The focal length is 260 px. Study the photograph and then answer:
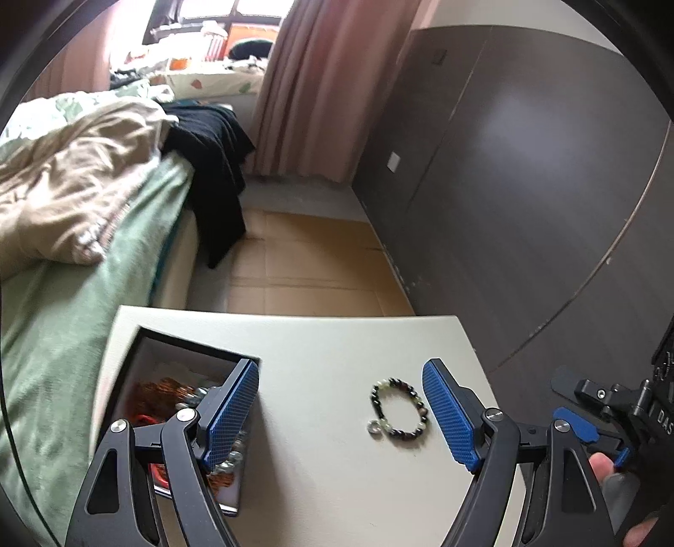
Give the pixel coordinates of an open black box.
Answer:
(181, 404)

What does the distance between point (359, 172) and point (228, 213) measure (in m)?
0.98

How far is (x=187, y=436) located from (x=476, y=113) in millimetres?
1010

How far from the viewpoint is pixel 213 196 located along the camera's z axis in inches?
26.80

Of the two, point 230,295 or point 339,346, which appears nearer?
point 339,346

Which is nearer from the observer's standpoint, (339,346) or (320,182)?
(339,346)

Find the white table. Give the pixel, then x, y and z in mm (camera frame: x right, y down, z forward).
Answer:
(337,349), at (-1, 60, 267)

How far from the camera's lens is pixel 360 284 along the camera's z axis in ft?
3.32

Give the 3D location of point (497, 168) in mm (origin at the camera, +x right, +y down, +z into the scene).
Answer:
(469, -366, 598)

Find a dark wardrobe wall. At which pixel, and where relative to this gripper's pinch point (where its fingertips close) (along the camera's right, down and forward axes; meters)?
[527,189], offset (0.498, -0.307, 0.383)

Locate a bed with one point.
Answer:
(63,261)

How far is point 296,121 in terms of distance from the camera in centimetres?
116.5

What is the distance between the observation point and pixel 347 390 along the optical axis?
0.781ft

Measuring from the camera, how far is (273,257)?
983 mm

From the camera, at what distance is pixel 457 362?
0.965 ft

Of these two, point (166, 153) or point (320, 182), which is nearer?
point (166, 153)

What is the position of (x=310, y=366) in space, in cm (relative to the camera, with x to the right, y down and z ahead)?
(-2.8, 7.2, 24.5)

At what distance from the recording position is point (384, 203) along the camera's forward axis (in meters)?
1.23

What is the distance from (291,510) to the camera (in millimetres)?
147

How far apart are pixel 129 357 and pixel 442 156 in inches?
40.72

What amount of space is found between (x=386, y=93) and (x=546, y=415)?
62.13 inches
